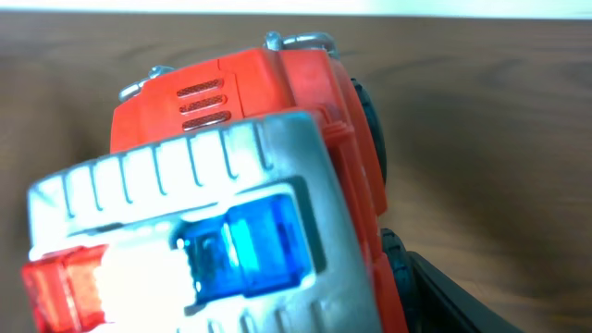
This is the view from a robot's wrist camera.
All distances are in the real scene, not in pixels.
line length point 503,247 to point 413,234: 0.09 m
point 370,57 distance to camera: 0.40 m
range to point 503,247: 0.30 m
estimated depth of point 490,291: 0.29 m
distance from camera to point 434,178: 0.33 m
closer one (point 187,47, point 413,234): point 413,234
camera-to-point 546,181 distance: 0.31 m
point 370,57 to point 490,291 dist: 0.30 m
